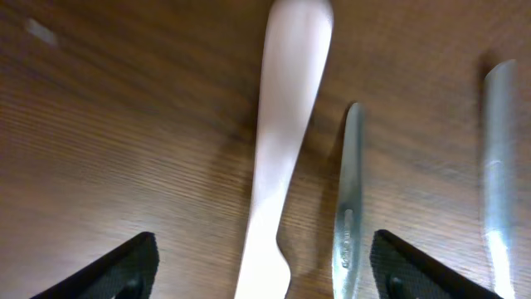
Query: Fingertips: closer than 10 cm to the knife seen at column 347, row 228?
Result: yep
